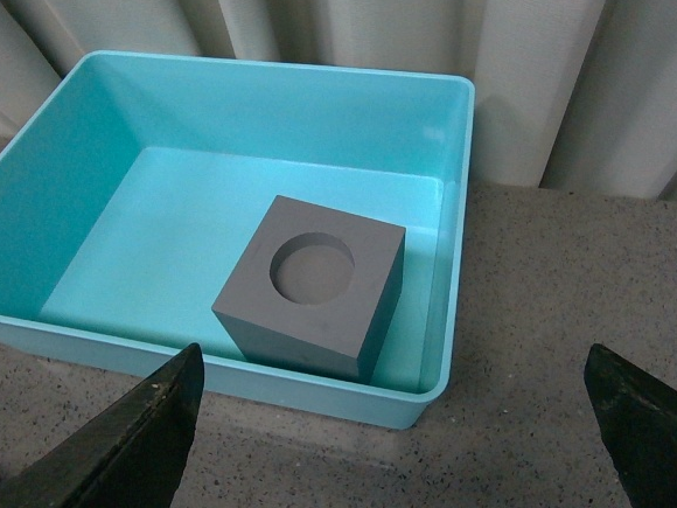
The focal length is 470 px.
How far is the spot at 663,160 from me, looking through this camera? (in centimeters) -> 35.6 centimeters
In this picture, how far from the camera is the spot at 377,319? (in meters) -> 0.274 meters
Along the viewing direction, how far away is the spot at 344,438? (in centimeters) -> 29.9 centimeters
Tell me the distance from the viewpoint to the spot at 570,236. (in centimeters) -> 37.2 centimeters
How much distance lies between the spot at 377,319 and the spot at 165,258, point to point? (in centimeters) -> 20.6 centimeters
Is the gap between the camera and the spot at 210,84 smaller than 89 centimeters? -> yes
